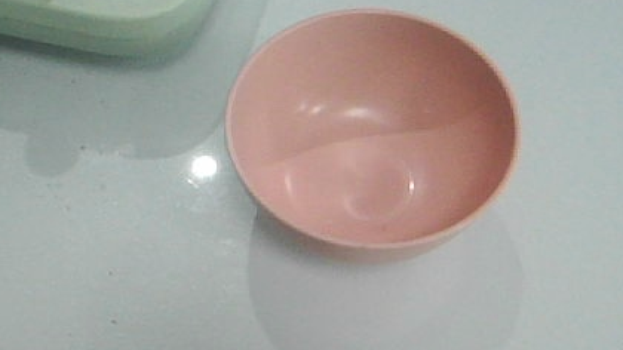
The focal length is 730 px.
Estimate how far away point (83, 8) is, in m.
0.369
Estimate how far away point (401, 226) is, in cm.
36.2
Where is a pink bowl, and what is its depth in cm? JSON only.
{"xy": [371, 128], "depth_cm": 38.7}
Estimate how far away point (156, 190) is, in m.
0.390
